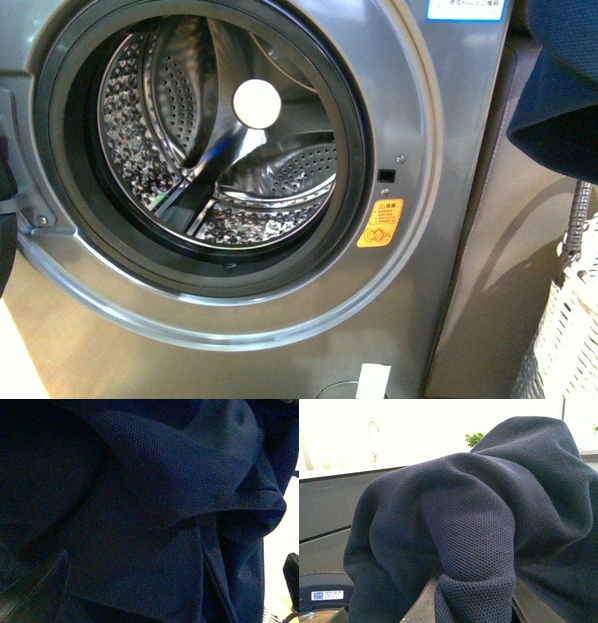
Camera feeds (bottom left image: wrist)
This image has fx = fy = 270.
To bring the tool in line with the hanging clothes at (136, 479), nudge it left.
